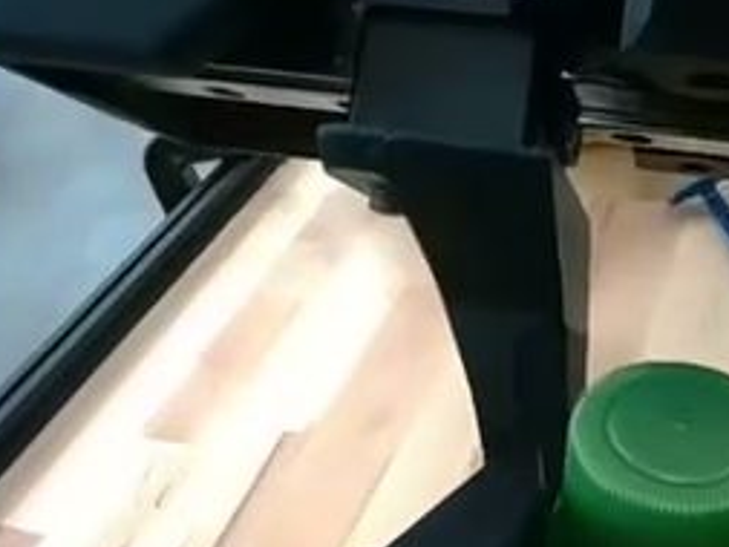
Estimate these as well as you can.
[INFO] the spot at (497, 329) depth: 12cm
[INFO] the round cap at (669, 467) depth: 9cm
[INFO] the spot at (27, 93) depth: 336cm
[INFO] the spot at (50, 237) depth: 253cm
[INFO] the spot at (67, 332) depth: 50cm
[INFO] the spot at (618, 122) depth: 13cm
